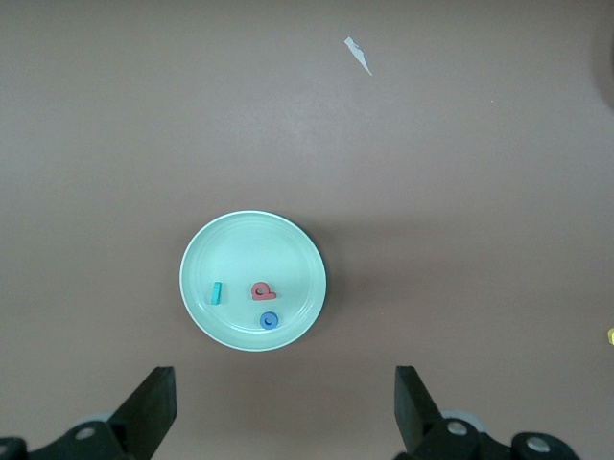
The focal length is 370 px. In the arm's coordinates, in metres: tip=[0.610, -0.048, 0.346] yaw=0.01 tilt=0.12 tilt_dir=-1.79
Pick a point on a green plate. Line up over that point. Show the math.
Green plate: pixel (254, 244)
Spot straight below the gripper: (309, 225)
Offset right in the picture ~ -0.075 m
Offset up in the picture ~ -0.024 m
Picture right, in the arm's axes = (cos(yaw), sin(yaw)) = (cos(0.01), sin(0.01)) = (1.000, 0.010)
Picture up, in the arm's axes = (-sin(yaw), cos(yaw)) = (-0.010, 1.000)
Move = offset right * picture right + offset up * picture up = -0.075 * (1.000, 0.010) + (-0.024) * (-0.010, 1.000) = (-0.075, -0.025) m
Goal = tip + move = (0.610, -0.048) + (-0.075, -0.025) = (0.535, -0.073) m
Length of the move = sqrt((-0.075)**2 + (-0.025)**2) = 0.079 m
Already lined up (within 0.02 m)? 0.079 >= 0.02, so no
